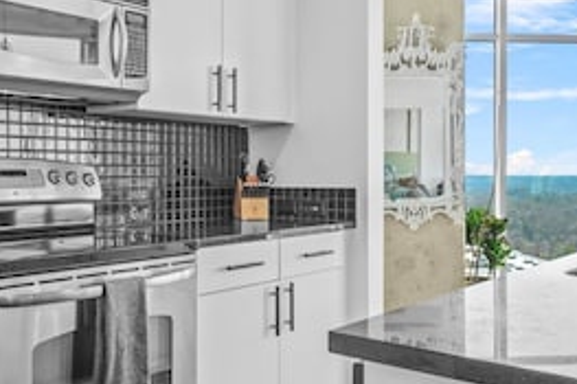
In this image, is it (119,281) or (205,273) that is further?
(205,273)

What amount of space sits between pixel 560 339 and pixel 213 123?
2605mm

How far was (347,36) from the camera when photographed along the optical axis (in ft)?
11.1

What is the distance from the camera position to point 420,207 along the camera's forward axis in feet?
16.8

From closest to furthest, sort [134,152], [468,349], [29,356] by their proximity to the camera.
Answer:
[468,349], [29,356], [134,152]

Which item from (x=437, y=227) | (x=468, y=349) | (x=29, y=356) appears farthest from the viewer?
(x=437, y=227)

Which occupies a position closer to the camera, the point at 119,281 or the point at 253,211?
the point at 119,281

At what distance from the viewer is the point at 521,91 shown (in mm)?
5864

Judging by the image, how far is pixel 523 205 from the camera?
19.5ft

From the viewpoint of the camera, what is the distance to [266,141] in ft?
12.0

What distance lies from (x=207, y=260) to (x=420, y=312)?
4.84 feet

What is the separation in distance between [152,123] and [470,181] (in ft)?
10.7

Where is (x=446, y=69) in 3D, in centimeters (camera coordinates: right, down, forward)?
(106, -83, 515)

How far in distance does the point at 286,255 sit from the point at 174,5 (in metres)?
1.07

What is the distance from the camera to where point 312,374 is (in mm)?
3216

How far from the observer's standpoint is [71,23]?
2414mm

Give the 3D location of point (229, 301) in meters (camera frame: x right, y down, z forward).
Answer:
(-0.22, 0.40, 2.76)

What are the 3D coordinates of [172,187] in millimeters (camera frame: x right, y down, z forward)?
(-517, -21, 3346)

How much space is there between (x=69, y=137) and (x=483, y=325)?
2070 millimetres

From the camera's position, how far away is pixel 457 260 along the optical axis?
5135 mm

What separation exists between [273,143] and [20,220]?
141cm

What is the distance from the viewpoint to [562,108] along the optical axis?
5.90 m

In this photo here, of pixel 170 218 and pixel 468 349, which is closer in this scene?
pixel 468 349
